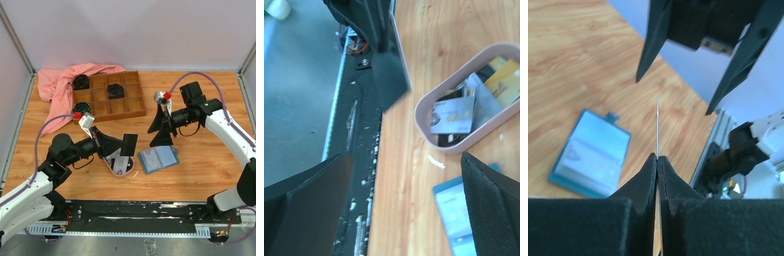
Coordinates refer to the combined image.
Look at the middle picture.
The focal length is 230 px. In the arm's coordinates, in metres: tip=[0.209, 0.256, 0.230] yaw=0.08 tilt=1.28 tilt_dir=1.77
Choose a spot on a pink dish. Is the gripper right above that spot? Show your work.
Pink dish: at (426, 104)
Where the gripper would land: (465, 193)
Gap right in the image ≈ -0.047 m
Gap up in the image ≈ 0.142 m
Image right, in the arm's axes = (cos(yaw), sin(yaw)) = (cos(0.08), sin(0.08)) = (0.997, 0.080)
Image up, in the arm's axes = (-sin(yaw), cos(yaw)) = (-0.080, 0.997)
Move = gap right × image right + gap up × image up = -0.047 × (0.997, 0.080) + 0.142 × (-0.080, 0.997) = (-0.058, 0.138) m
Target = tip + move = (0.209, 0.256) + (-0.058, 0.138) = (0.151, 0.394) m
Distance to move = √((-0.058)² + 0.138²) = 0.150 m
Lined up (within 0.02 m)? 0.150 ≥ 0.02, so no
